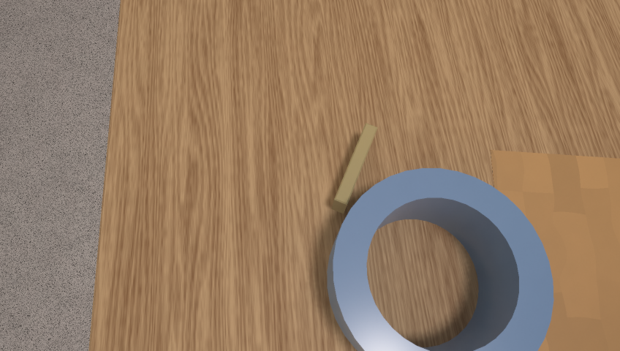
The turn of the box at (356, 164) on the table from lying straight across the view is 67 deg.
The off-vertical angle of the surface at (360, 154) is 89 deg.
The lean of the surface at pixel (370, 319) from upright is 90 deg.
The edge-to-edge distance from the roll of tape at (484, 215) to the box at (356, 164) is 0.5 cm.
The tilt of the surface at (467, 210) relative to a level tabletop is 90 deg.
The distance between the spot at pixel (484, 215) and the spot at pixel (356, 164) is 7.7 cm.
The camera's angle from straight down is 20 deg.
